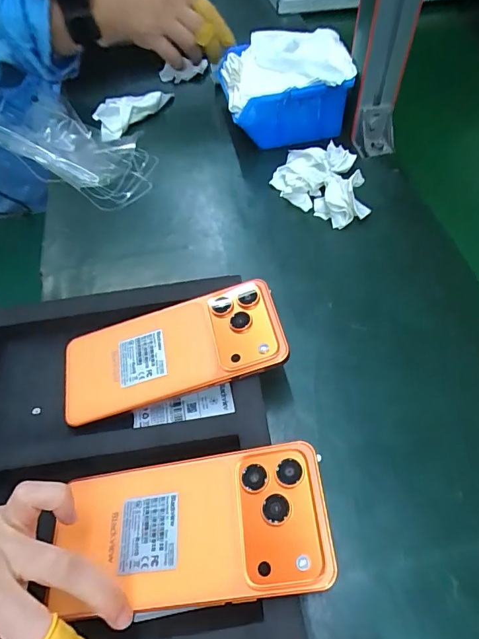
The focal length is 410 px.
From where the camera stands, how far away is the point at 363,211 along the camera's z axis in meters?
0.408

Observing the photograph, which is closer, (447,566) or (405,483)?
(447,566)

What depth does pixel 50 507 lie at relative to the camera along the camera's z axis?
0.699 ft

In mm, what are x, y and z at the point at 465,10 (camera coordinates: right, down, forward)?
(340, -463, 627)

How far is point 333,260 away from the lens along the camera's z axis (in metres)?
0.384

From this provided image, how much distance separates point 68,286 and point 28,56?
0.312 metres

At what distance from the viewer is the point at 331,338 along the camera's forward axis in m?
0.340

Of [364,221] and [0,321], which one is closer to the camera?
[0,321]

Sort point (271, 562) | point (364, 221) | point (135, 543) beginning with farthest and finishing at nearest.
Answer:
point (364, 221)
point (135, 543)
point (271, 562)

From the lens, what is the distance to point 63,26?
0.494m

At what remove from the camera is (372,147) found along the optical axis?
0.465 metres

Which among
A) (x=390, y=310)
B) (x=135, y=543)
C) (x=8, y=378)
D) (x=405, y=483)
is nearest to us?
(x=135, y=543)

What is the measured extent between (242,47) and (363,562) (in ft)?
1.729

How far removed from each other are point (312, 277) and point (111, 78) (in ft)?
1.380

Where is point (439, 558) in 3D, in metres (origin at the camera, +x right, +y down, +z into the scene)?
(0.120, 0.143, 0.239)

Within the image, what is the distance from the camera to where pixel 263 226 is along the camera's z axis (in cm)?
42.3

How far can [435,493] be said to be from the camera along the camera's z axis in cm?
26.1

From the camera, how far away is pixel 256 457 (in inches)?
9.58

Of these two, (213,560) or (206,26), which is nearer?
(213,560)

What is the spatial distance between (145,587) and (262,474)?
0.283 ft

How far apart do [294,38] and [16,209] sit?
622mm

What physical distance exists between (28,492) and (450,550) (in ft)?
0.794

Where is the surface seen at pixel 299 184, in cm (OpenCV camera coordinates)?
(6.1, -13.7, 42.1)
